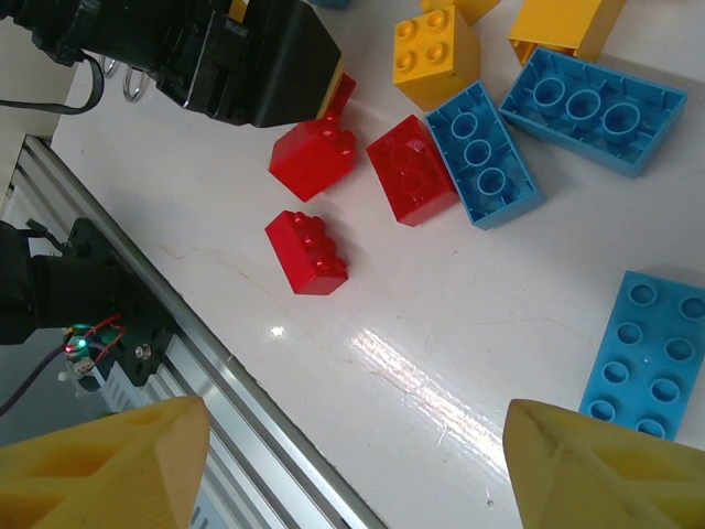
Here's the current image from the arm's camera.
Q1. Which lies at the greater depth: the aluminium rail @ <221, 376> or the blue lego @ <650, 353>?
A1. The aluminium rail

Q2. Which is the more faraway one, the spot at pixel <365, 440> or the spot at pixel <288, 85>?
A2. The spot at pixel <365, 440>

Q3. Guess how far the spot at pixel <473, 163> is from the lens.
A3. Roughly 20.8 cm

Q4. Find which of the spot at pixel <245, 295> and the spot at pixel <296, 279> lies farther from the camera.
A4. The spot at pixel <245, 295>

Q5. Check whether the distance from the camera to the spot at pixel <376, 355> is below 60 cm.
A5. Yes

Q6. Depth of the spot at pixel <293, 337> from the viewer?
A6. Roughly 28.5 cm

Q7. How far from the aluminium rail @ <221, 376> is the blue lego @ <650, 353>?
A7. Roughly 26.8 cm

